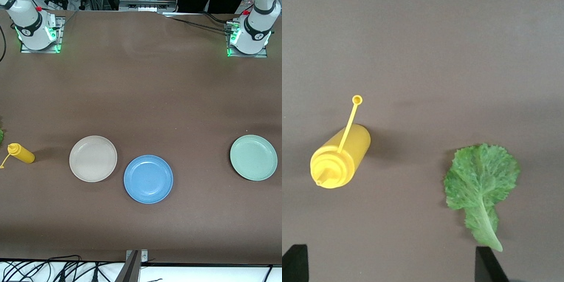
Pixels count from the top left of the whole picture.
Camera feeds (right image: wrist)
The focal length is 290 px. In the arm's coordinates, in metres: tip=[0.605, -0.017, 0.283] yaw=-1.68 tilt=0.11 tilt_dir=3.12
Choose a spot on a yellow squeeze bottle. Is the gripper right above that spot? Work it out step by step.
Yellow squeeze bottle: pixel (339, 159)
Going straight down, the gripper lands at: (402, 146)
Error right in the image ≈ -0.061 m
Error up in the image ≈ 0.019 m (measured parallel to the ground, though from here the point appears below the landing spot)
Image right, in the arm's axes = (cos(yaw), sin(yaw)) = (cos(-1.68), sin(-1.68)) = (-0.109, -0.994)
Image up, in the arm's axes = (-sin(yaw), cos(yaw)) = (0.994, -0.109)
Move = error right * image right + error up * image up = -0.061 * (-0.109, -0.994) + 0.019 * (0.994, -0.109) = (0.026, 0.059) m
Goal = tip + move = (0.605, -0.017) + (0.026, 0.059) = (0.631, 0.042) m
Length of the move = sqrt(0.026^2 + 0.059^2) = 0.064 m
Lined up (within 0.02 m)? 0.064 >= 0.02, so no
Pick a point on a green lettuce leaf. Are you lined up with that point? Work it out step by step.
Green lettuce leaf: pixel (481, 185)
Going straight down, the gripper lands at: (402, 146)
Error right in the image ≈ 0.121 m
Error up in the image ≈ -0.059 m
Image right, in the arm's axes = (cos(yaw), sin(yaw)) = (cos(-1.68), sin(-1.68)) = (-0.109, -0.994)
Image up, in the arm's axes = (-sin(yaw), cos(yaw)) = (0.994, -0.109)
Move = error right * image right + error up * image up = 0.121 * (-0.109, -0.994) + (-0.059) * (0.994, -0.109) = (-0.072, -0.114) m
Goal = tip + move = (0.605, -0.017) + (-0.072, -0.114) = (0.533, -0.131) m
Length of the move = sqrt((-0.072)^2 + (-0.114)^2) = 0.135 m
Lined up (within 0.02 m)? 0.135 >= 0.02, so no
